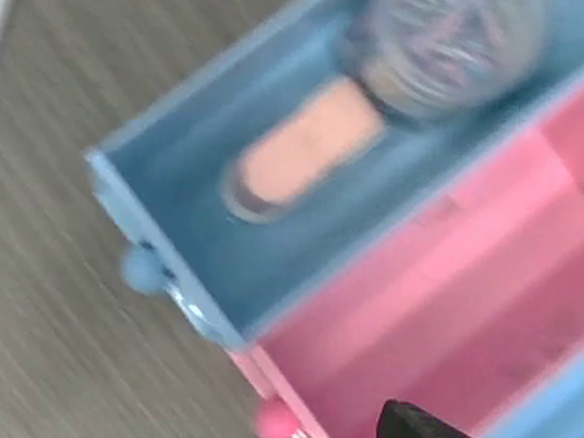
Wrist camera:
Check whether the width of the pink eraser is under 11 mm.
No
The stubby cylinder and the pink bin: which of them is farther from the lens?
The pink bin
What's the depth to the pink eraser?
257 mm
